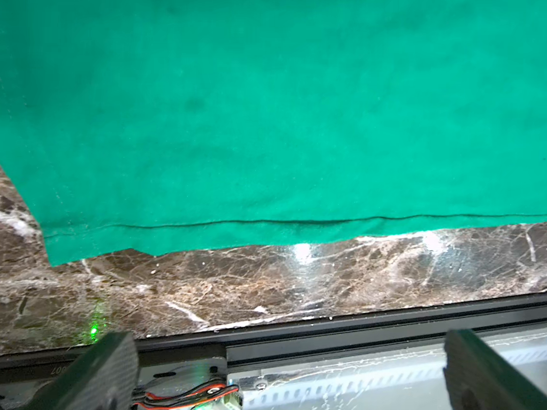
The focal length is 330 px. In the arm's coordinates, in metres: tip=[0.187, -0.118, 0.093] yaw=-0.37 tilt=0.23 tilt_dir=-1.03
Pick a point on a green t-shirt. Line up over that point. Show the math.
Green t-shirt: pixel (328, 47)
Where the gripper would land: (256, 167)
Offset right in the image: about 0.033 m
Offset up in the image: about 0.055 m
Image right, in the arm's axes = (cos(yaw), sin(yaw)) = (cos(-0.37), sin(-0.37)) = (0.932, -0.362)
Image up, in the arm's axes = (-sin(yaw), cos(yaw)) = (0.362, 0.932)
Move = offset right * image right + offset up * image up = 0.033 * (0.932, -0.362) + 0.055 * (0.362, 0.932) = (0.051, 0.039) m
Target = tip + move = (0.187, -0.118) + (0.051, 0.039) = (0.238, -0.079) m
Length of the move = sqrt(0.051^2 + 0.039^2) = 0.064 m
Already lined up (within 0.02 m)? 0.064 >= 0.02, so no
